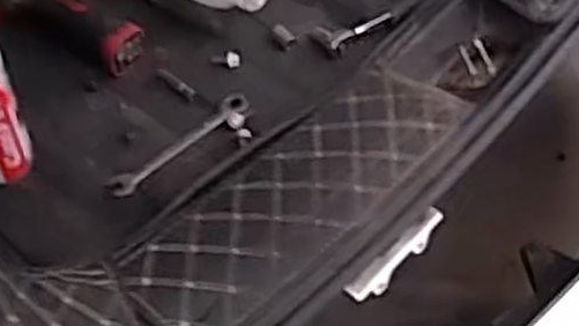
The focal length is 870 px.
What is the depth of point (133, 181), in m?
0.86
